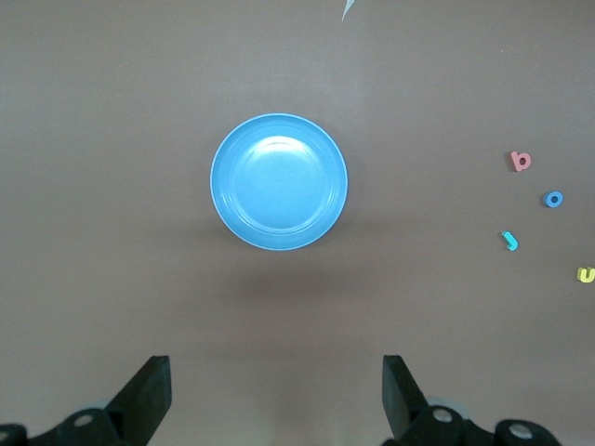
[request] Along the tool's pointing axis, how far past the tip is the blue plate at (277,171)?
A) 76.6 cm
B) 154.1 cm
C) 38.1 cm
[reply] C
[request] What is the lateral distance, with direction, from the gripper tips to the blue plate at (277,171)?
A) left: 2.4 cm
B) right: 2.4 cm
[reply] A
[request] For alignment with the blue plate at (277,171), how much vertical motion in the tool frame does the gripper need?
A) up: 11.2 cm
B) down: 11.2 cm
[reply] A
